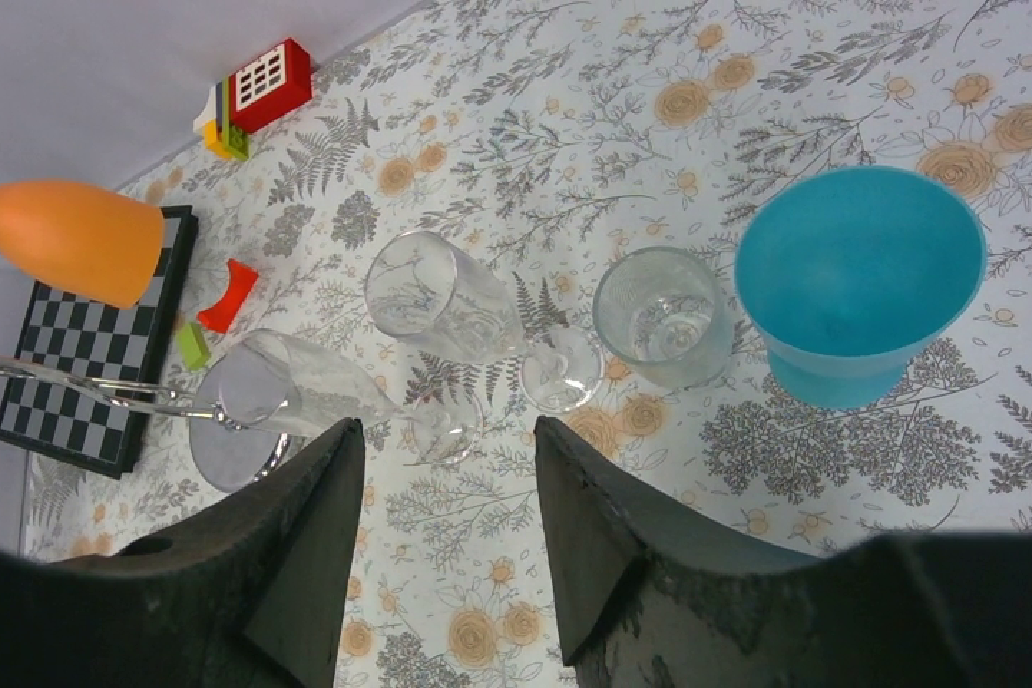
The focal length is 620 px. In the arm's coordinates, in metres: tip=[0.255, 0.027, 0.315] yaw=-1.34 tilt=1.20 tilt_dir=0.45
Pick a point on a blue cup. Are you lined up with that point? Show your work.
Blue cup: at (862, 254)
Spot straight below the gripper: (684, 486)
Error right in the image ≈ 0.106 m
Error up in the image ≈ 0.086 m
Image right, in the arm's axes = (cos(yaw), sin(yaw)) = (cos(-1.34), sin(-1.34)) = (0.229, -0.973)
Image up, in the arm's axes = (-sin(yaw), cos(yaw)) = (0.973, 0.229)
Move = error right × image right + error up × image up = 0.106 × (0.229, -0.973) + 0.086 × (0.973, 0.229) = (0.108, -0.083) m
Goal = tip + move = (0.255, 0.027) + (0.108, -0.083) = (0.363, -0.056) m
Distance to move = √(0.108² + (-0.083)²) = 0.136 m
Lined up (within 0.02 m)? 0.136 ≥ 0.02, so no
